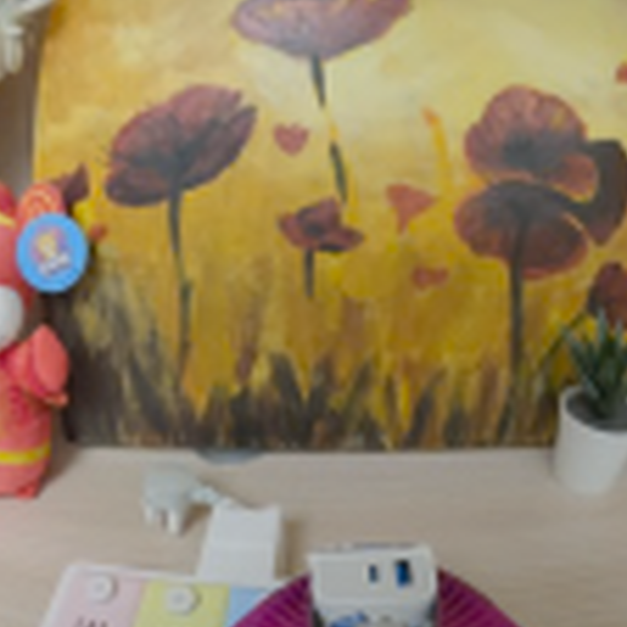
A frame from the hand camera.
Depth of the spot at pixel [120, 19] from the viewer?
27.6 cm.
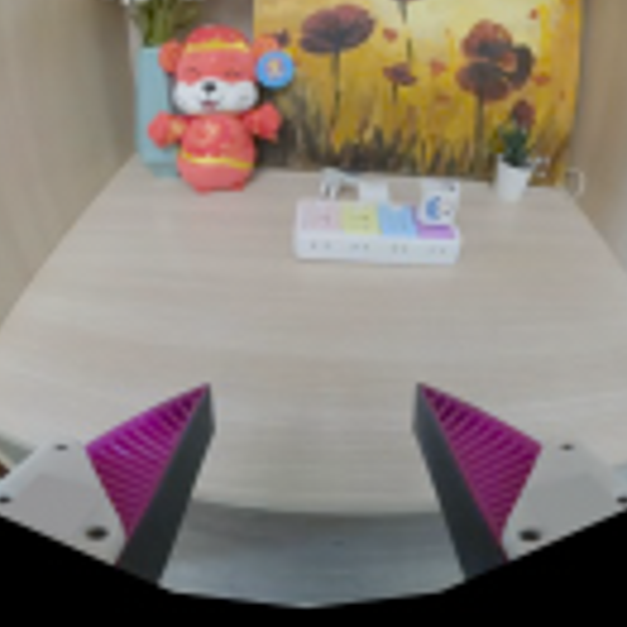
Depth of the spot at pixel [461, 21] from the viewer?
44.7 cm.
